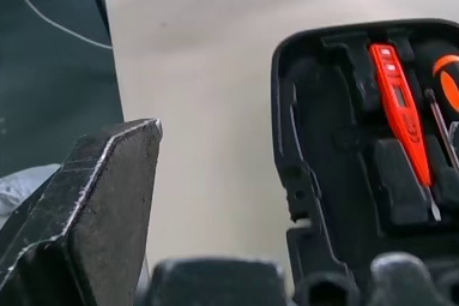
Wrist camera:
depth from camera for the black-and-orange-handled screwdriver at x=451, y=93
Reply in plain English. Along the camera's viewing axis, the black-and-orange-handled screwdriver at x=451, y=93 is 10.9 in out.
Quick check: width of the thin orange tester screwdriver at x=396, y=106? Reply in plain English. Width-wise, the thin orange tester screwdriver at x=396, y=106 comes in at 0.7 in.
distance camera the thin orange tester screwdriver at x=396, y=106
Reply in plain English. The distance from the camera to the thin orange tester screwdriver at x=396, y=106 is 10.7 in.
